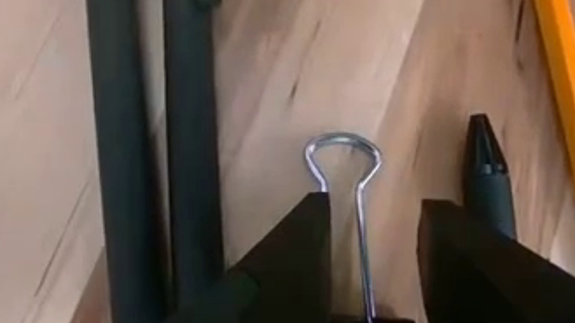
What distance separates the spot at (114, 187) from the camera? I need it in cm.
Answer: 10.9 cm
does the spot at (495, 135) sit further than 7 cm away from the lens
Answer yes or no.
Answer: yes
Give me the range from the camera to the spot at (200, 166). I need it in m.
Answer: 0.109 m
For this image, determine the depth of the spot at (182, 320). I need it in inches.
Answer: 2.5 in
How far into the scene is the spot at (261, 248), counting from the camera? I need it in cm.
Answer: 8.2 cm
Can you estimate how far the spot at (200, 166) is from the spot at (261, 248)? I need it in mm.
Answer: 32 mm
